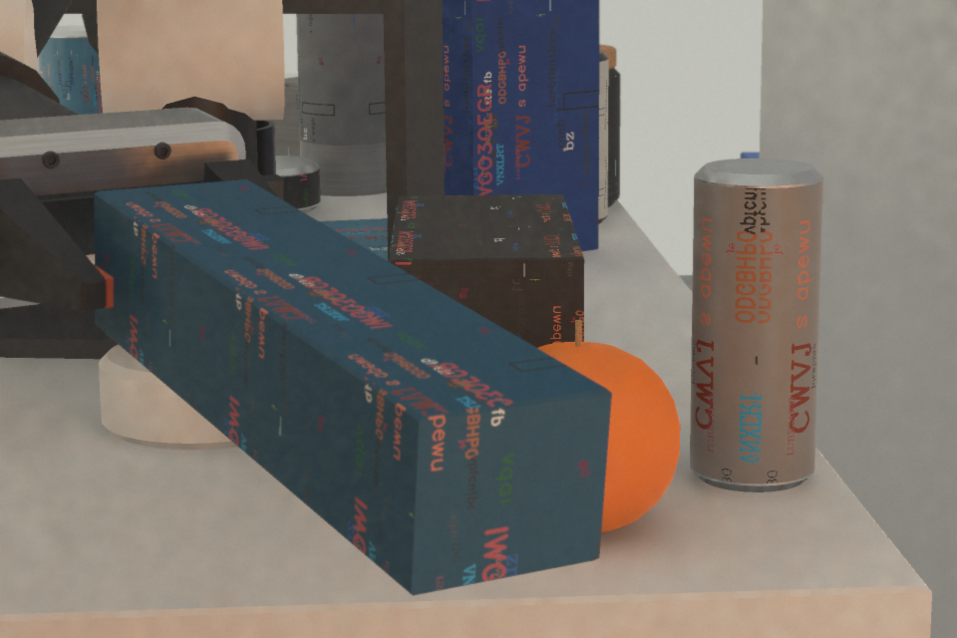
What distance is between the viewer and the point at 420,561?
0.407 m

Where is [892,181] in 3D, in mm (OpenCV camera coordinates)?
(391, -130, 1943)

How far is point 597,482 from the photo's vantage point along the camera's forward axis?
424mm

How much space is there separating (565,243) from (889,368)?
45.40 inches

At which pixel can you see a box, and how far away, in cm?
(358, 384), 41.9 cm

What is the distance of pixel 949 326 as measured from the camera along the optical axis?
177.0cm

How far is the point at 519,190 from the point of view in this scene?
1.336m

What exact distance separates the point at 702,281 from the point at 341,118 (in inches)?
30.60

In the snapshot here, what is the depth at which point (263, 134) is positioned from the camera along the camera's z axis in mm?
1145

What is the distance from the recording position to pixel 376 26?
1.582 metres

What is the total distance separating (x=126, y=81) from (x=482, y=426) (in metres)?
0.531

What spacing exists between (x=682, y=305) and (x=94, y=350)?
346 mm

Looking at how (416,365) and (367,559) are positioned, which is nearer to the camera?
(416,365)

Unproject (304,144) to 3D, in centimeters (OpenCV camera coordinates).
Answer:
(-13.6, -13.7, 161.2)

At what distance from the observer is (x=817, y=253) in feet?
2.778

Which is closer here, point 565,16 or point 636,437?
point 636,437

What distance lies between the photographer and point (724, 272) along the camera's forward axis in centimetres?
83.9

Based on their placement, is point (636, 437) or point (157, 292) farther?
point (636, 437)
